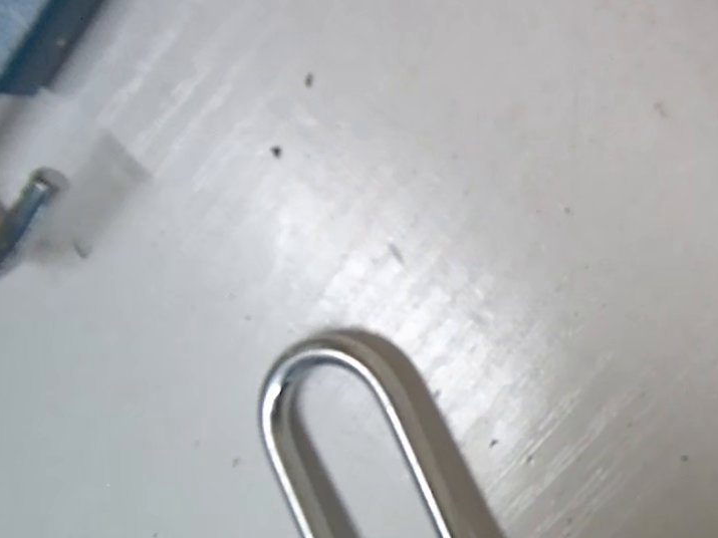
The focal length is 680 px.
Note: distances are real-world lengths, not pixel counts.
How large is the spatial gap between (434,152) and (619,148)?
0.083 ft

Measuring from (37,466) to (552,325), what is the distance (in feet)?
0.290

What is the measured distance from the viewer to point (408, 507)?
10.5 cm

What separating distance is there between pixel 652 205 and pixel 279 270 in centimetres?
5.5

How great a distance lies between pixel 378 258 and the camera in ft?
0.335

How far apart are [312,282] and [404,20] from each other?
0.037 m

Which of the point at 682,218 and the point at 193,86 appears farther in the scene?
the point at 193,86

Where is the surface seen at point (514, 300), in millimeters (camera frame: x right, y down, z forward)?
(21, 4, 93)

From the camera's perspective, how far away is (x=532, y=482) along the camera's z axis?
95 mm

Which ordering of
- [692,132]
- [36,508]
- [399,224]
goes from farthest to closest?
[36,508], [399,224], [692,132]

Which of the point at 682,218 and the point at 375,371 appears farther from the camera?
the point at 375,371

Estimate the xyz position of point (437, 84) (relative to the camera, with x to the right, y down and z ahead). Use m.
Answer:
(0.011, -0.023, 0.095)

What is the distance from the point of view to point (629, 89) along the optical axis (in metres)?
0.083

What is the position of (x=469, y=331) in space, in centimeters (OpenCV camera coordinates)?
(1.6, 0.8, 9.7)

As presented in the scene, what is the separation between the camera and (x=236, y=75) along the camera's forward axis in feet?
0.356

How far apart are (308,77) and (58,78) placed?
0.125 feet

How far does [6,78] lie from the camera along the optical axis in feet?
0.381

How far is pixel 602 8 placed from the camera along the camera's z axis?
0.275 feet

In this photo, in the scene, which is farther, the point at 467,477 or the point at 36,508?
the point at 36,508

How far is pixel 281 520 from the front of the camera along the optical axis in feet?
0.376

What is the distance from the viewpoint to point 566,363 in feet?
0.298

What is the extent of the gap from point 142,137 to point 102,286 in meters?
0.023

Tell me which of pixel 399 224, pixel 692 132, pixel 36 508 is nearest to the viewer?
pixel 692 132
